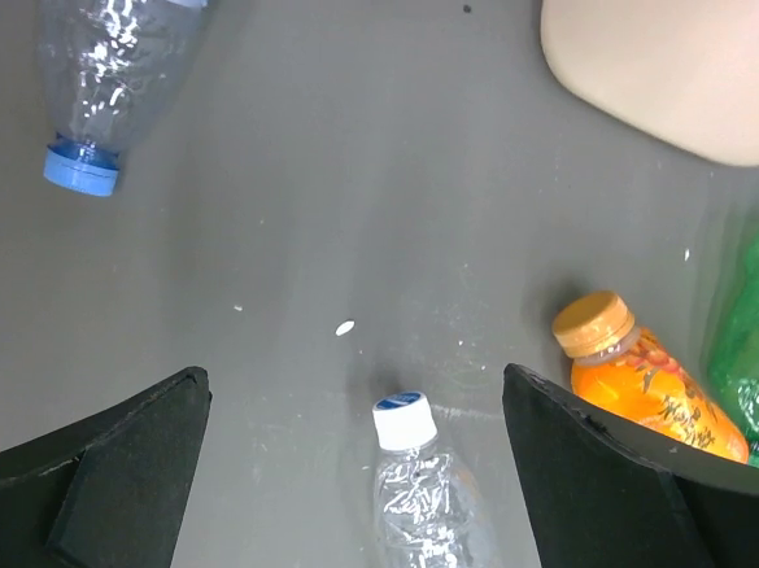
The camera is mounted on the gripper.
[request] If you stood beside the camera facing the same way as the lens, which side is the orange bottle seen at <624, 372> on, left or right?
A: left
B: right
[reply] B
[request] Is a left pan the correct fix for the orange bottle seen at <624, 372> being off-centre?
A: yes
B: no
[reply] B
